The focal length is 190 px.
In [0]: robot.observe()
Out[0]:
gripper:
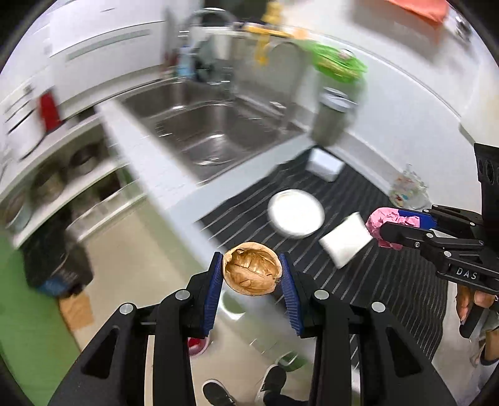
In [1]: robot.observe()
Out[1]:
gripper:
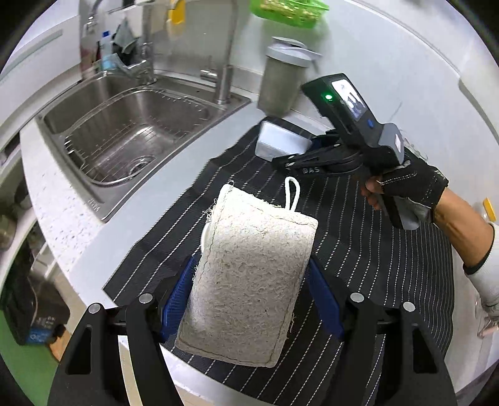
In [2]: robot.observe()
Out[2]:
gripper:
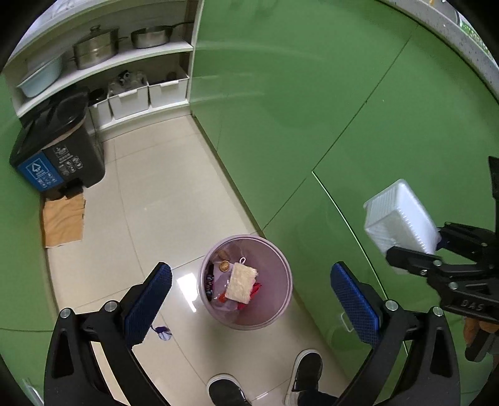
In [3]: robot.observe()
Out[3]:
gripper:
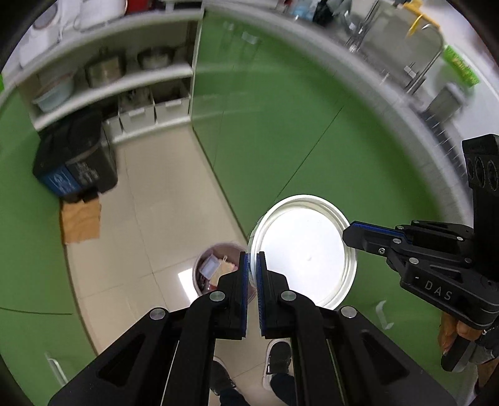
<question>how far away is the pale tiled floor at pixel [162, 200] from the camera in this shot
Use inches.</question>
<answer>35.1 inches</answer>
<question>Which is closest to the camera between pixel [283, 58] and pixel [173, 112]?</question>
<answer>pixel [283, 58]</answer>
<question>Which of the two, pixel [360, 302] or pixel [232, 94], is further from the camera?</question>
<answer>pixel [232, 94]</answer>
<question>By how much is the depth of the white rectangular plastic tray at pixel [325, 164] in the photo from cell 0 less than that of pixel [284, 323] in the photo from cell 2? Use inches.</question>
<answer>8.5 inches</answer>
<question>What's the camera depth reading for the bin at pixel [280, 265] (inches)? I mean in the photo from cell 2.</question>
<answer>17.6 inches</answer>
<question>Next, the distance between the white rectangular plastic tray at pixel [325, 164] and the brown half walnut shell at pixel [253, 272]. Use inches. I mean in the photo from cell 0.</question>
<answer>14.4 inches</answer>
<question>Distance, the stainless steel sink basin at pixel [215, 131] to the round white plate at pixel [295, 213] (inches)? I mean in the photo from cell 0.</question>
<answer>20.3 inches</answer>
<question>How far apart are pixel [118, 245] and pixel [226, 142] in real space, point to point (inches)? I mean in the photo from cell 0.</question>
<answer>39.5 inches</answer>
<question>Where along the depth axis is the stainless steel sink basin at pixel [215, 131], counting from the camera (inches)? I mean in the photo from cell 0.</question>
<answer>27.1 inches</answer>
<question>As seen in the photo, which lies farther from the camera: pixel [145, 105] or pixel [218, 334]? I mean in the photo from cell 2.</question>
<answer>pixel [145, 105]</answer>
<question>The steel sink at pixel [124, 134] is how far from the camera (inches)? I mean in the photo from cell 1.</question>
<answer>17.5 inches</answer>
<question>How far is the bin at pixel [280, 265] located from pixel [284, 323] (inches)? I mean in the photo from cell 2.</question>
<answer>13.4 inches</answer>
